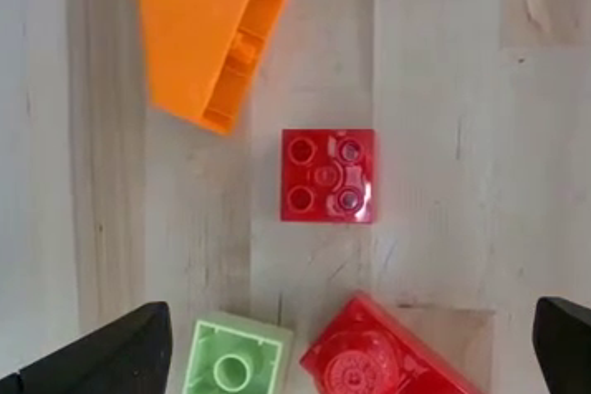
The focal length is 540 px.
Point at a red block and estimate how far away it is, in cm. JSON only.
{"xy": [326, 156], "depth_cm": 18.0}
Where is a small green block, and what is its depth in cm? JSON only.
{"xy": [239, 360], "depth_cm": 19.0}
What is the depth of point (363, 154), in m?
0.179
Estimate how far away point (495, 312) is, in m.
0.191
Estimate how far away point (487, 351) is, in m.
0.192
